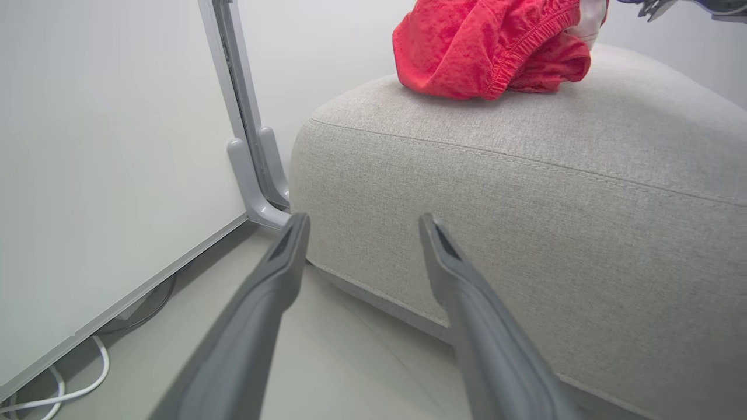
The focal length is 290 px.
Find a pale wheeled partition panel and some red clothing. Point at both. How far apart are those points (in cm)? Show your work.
Pale wheeled partition panel: pixel (87, 146), depth ≈ 36.3 cm
Red clothing: pixel (467, 47), depth ≈ 26.6 cm
Offset across the image ≈ 47.5 cm
Depth offset = 36.3 - 26.6 = 9.7 cm
Distance = √(offset across the image² + depth offset²) = √(47.5² + 9.7²) = 48.5 cm
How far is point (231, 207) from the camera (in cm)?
60.1
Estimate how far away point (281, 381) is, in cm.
41.5
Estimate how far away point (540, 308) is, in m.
0.26
